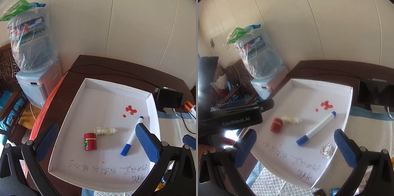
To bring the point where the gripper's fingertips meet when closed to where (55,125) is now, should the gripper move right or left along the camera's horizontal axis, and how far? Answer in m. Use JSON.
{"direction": "left", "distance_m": 0.047}

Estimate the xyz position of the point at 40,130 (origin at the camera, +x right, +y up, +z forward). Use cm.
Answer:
(-16.4, -9.3, 21.8)

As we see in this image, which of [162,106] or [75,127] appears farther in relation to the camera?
[162,106]

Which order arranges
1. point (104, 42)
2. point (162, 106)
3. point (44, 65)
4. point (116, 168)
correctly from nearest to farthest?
point (116, 168) → point (162, 106) → point (44, 65) → point (104, 42)

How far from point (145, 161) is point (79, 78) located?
1.237 ft

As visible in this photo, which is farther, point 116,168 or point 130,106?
point 130,106

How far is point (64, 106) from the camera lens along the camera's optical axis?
27.9cm

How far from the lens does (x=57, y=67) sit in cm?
59.1

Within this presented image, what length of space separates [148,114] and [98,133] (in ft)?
0.612

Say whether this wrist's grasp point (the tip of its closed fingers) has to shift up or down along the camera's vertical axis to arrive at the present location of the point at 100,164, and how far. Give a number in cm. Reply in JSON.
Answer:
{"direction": "down", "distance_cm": 12.1}

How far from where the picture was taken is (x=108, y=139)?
22.2 centimetres

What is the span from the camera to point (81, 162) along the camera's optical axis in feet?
0.583

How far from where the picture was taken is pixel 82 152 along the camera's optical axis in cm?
19.5

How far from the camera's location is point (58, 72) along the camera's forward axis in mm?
621

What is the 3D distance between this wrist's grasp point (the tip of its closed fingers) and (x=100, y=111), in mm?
149

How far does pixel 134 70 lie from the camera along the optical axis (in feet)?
1.532

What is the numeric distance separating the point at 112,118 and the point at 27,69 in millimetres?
503

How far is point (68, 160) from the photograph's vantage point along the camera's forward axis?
0.177m

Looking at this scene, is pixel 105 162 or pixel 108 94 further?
pixel 108 94

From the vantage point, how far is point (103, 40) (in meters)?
0.487

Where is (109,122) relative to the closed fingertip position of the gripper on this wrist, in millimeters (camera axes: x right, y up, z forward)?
(36, -34, 127)

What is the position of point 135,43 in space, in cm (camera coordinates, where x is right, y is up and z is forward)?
(23.1, 33.2, 46.2)

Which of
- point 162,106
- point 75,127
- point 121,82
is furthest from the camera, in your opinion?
point 121,82

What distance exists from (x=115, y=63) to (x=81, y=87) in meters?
0.300

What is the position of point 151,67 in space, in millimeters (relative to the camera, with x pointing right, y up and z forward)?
(381, 220, 555)

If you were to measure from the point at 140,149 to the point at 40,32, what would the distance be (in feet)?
2.077

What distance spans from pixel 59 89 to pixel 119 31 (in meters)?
0.454
